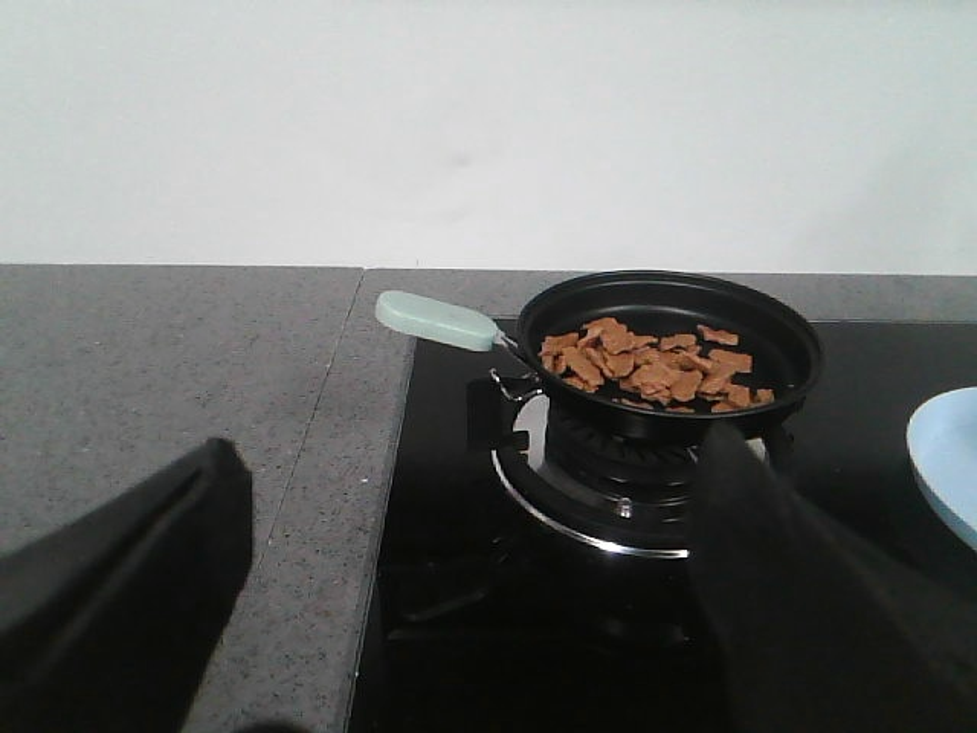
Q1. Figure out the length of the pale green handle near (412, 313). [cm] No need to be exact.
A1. 6 centimetres.

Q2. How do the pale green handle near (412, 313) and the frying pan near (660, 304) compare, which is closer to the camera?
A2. The pale green handle.

